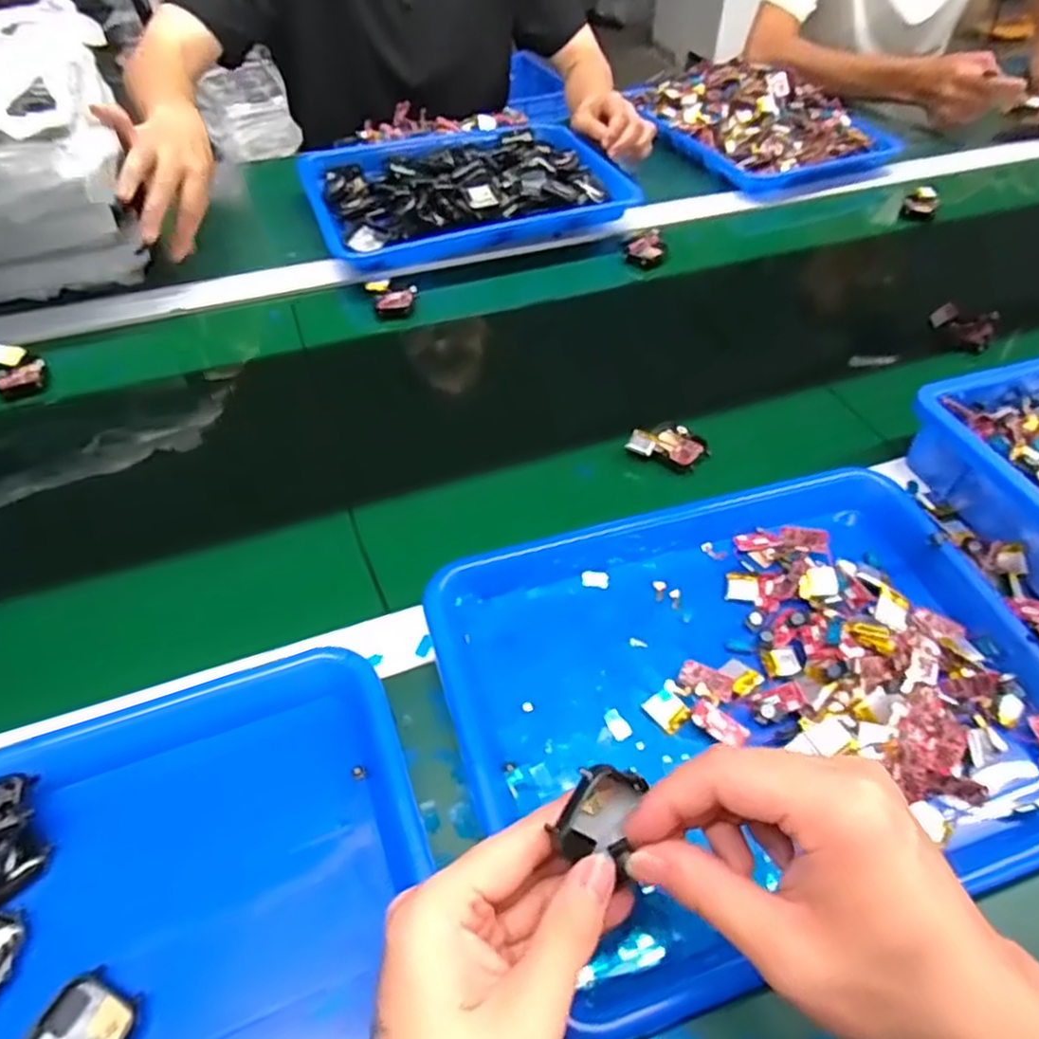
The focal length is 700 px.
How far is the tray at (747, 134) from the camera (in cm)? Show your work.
Endpoints: (626, 93), (902, 148)
True size ≈ 36.5 cm
Size in pixels = √((902 − 626)² + (148 − 93)²) = 281 px
Distance = focal length × true size ÷ size in pixels = 700 × 36.5 ÷ 281 = 90.9 cm
